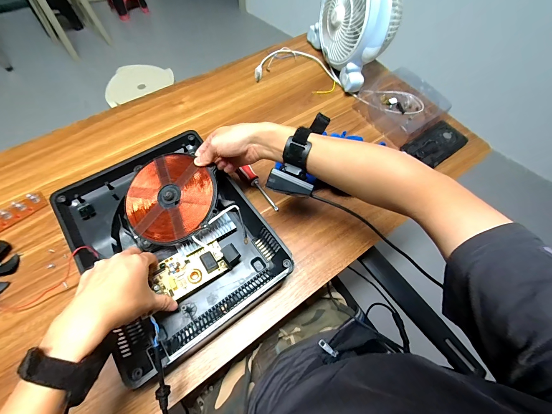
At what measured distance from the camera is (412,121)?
63.3cm

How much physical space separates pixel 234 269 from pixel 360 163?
0.863ft

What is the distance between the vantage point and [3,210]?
45.8 centimetres

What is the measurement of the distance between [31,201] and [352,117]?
0.70 metres

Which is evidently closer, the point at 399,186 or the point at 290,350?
the point at 399,186

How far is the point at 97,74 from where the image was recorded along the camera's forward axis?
6.798 ft

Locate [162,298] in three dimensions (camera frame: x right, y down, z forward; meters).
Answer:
(-0.157, 0.127, 0.356)

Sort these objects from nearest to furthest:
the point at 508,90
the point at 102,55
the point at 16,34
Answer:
the point at 508,90
the point at 16,34
the point at 102,55

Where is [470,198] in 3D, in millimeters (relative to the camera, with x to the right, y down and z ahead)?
(221, -10, 291)

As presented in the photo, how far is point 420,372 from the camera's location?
0.992ft

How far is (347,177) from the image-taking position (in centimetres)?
34.7

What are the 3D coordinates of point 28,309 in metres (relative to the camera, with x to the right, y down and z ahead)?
(-0.393, 0.163, 0.407)

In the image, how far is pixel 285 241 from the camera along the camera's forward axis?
0.48 metres

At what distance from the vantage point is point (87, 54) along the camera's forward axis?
2002 mm

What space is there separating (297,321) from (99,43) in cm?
257.9

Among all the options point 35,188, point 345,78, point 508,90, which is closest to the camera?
point 508,90

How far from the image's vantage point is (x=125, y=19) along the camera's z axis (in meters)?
2.10

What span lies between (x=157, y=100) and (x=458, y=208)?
0.64m

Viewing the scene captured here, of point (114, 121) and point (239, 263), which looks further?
point (114, 121)

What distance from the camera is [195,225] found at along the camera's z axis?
41.0 centimetres

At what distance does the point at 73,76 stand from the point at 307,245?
2447mm

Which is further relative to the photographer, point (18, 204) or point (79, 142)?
point (79, 142)

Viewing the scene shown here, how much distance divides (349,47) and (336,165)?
434mm
